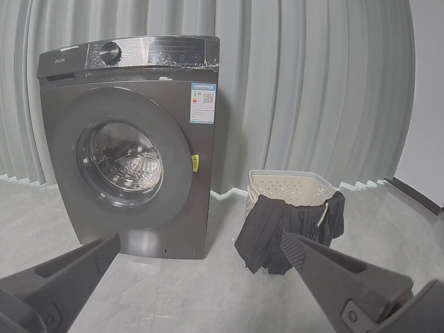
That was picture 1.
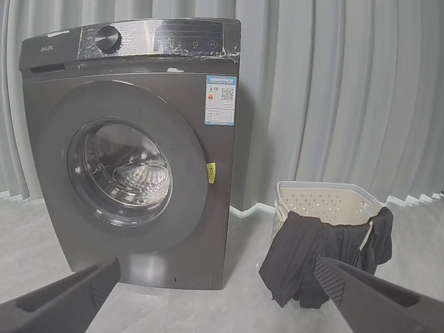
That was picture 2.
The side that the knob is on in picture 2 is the left.
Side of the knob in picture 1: left.
